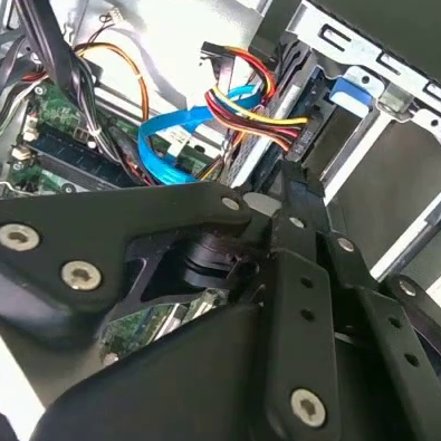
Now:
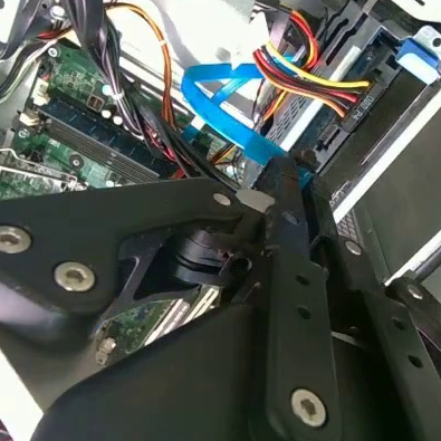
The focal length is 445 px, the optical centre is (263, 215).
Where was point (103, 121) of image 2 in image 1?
[90, 151]
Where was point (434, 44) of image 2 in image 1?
[363, 81]
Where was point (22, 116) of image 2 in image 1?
[15, 151]
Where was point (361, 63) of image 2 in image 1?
[306, 97]
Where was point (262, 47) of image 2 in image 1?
[210, 90]
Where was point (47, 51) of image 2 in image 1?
[33, 90]
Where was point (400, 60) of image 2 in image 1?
[333, 98]
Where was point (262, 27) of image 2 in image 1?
[209, 72]
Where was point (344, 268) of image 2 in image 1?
on the gripper
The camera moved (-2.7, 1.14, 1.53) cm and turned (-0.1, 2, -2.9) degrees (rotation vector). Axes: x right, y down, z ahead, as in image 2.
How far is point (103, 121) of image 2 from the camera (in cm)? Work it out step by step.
Same point in image 1: (90, 151)
Lens distortion: small
Without the rotation = (90, 151) rotated by (0.1, -2, 2.9) degrees = (75, 140)
Disparity in x = 75 - 103 = -28 px
Pixels from centre = 75 - 263 = -188 px
Depth = (focal length * move right - pixels from centre * move ahead) / disparity = (445 * (-2.7) - (-188) * 1.53) / (-28) = (-1201.5 - (-287.64)) / (-28) = -913.86 / (-28) = 32.6 cm
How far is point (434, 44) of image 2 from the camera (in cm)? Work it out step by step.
Same point in image 1: (363, 81)
Lens distortion: small
Without the rotation = (363, 81) rotated by (0.1, -2, 2.9) degrees = (353, 86)
Disparity in x = 353 - 434 = -81 px
Pixels from centre = 353 - 263 = 90 px
Depth = (focal length * move right - pixels from centre * move ahead) / disparity = (445 * (-2.7) - 90 * 1.53) / (-81) = (-1201.5 - 137.7) / (-81) = -1339.2 / (-81) = 16.5 cm
